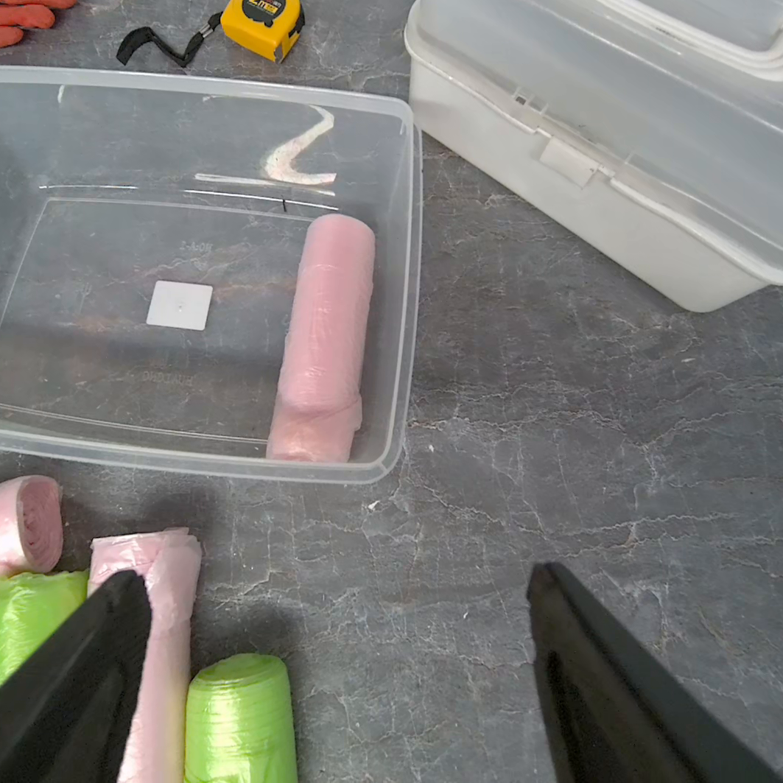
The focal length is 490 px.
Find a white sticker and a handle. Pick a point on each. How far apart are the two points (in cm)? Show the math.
White sticker: pixel (179, 306), depth ≈ 33.9 cm
Handle: pixel (778, 62), depth ≈ 23.5 cm
Gap in the image plane ≈ 33.5 cm
Depth gap = 33.9 − 23.5 = 10.4 cm
Straight-line distance = √(gap in the image plane² + depth gap²) = √(33.5² + 10.4²) = 35.1 cm
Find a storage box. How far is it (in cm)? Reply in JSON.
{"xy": [66, 195], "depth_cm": 37.6}
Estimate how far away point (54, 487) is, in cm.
28.6
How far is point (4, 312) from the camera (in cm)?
34.5
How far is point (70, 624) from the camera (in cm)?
8.0
